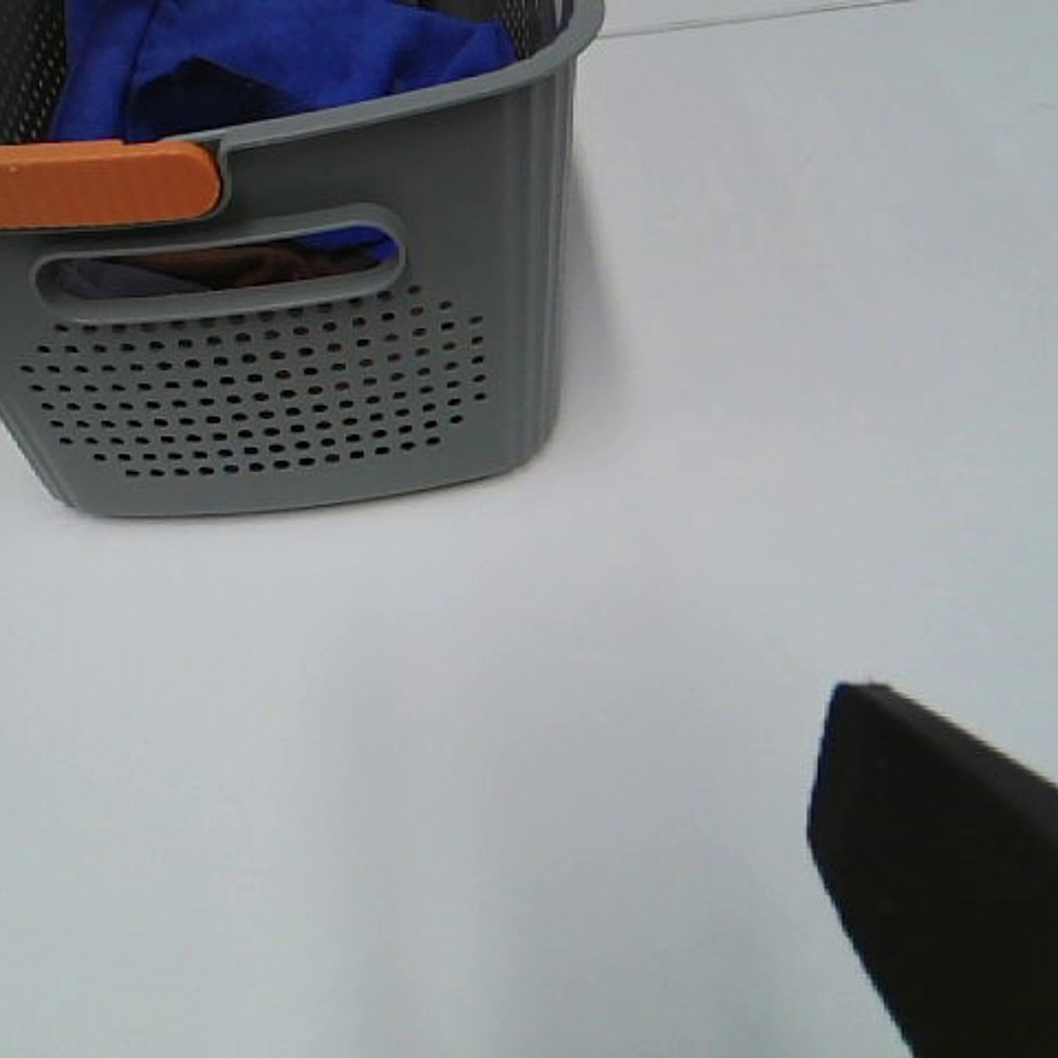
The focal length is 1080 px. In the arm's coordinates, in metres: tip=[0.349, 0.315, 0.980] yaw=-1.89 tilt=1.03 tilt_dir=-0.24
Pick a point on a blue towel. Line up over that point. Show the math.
Blue towel: at (265, 67)
Going straight down, the gripper lands: below the picture
Gap right in the picture: about -0.070 m
Gap up in the picture: about 0.382 m
Picture right, in the arm's axes = (cos(yaw), sin(yaw)) = (cos(-1.89), sin(-1.89)) = (-0.314, -0.949)
Picture up, in the arm's axes = (-sin(yaw), cos(yaw)) = (0.949, -0.314)
Move = gap right * picture right + gap up * picture up = -0.070 * (-0.314, -0.949) + 0.382 * (0.949, -0.314) = (0.384, -0.054) m
New position = tip + move = (0.349, 0.315) + (0.384, -0.054) = (0.733, 0.261) m
Length of the move = sqrt(0.384^2 + (-0.054)^2) = 0.388 m
Lined up to begin with (within 0.02 m)? 0.388 >= 0.02, so no
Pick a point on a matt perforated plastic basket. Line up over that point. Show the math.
Matt perforated plastic basket: at (274, 375)
Going straight down, the gripper lands: below the picture
Gap right in the picture: about -0.059 m
Gap up in the picture: about 0.223 m
Picture right, in the arm's axes = (cos(yaw), sin(yaw)) = (cos(-1.89), sin(-1.89)) = (-0.314, -0.949)
Picture up, in the arm's axes = (-sin(yaw), cos(yaw)) = (0.949, -0.314)
Move = gap right * picture right + gap up * picture up = -0.059 * (-0.314, -0.949) + 0.223 * (0.949, -0.314) = (0.230, -0.014) m
New position = tip + move = (0.349, 0.315) + (0.230, -0.014) = (0.579, 0.301) m
Length of the move = sqrt(0.230^2 + (-0.014)^2) = 0.230 m
Lined up to begin with (within 0.02 m)? 0.230 >= 0.02, so no
